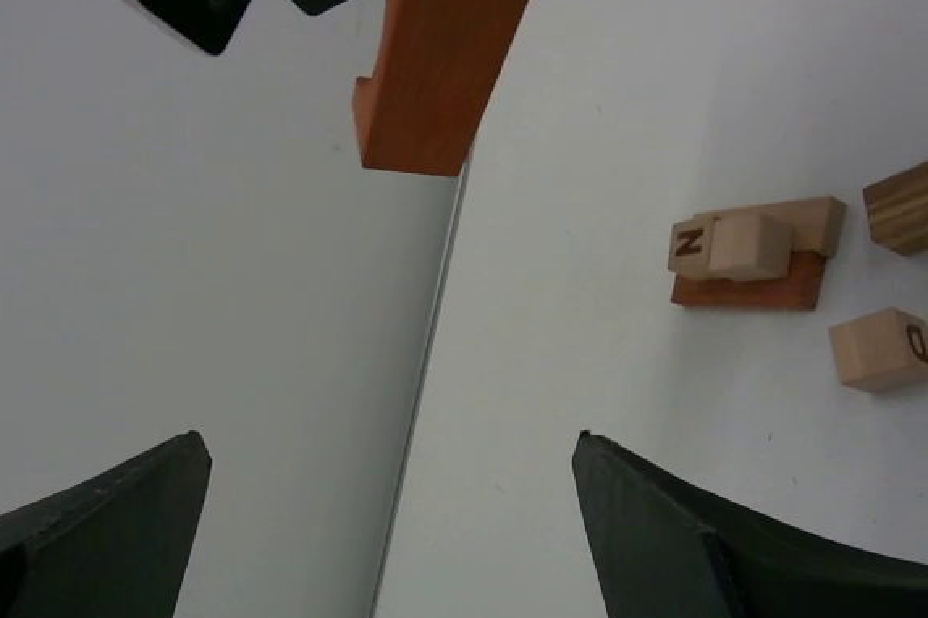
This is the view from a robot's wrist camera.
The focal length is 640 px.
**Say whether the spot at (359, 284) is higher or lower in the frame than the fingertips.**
higher

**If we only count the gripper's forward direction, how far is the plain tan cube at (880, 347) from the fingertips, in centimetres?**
~10.7 cm

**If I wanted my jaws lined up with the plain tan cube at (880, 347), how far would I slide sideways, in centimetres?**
21.7 cm to the right

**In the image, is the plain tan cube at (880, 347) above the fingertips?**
yes

